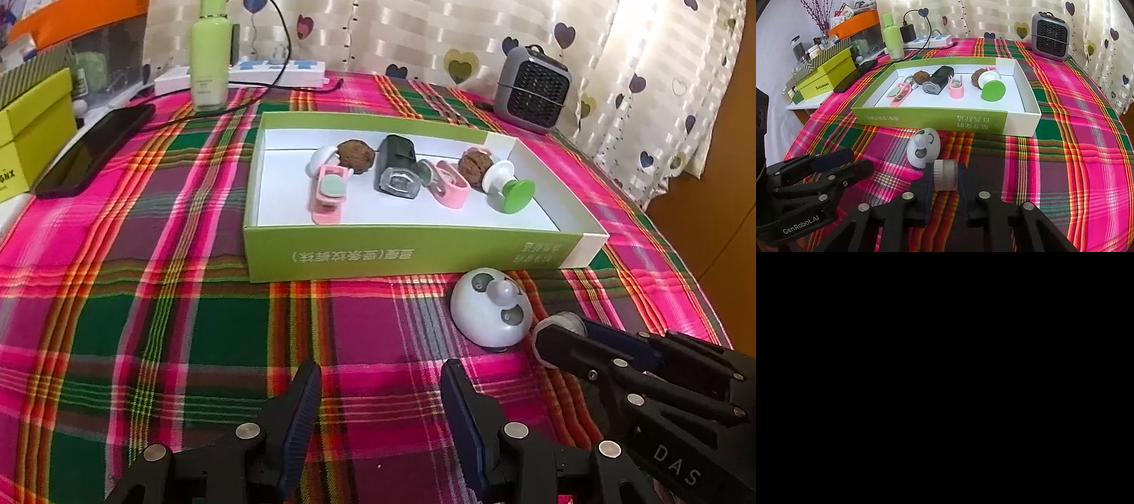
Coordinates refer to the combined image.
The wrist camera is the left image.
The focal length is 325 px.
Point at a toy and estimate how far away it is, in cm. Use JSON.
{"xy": [491, 315], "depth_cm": 15.1}
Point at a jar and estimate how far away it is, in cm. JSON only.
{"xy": [560, 324], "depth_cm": 14.3}
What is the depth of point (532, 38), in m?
0.471
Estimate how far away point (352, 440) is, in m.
0.117
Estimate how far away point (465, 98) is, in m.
0.490
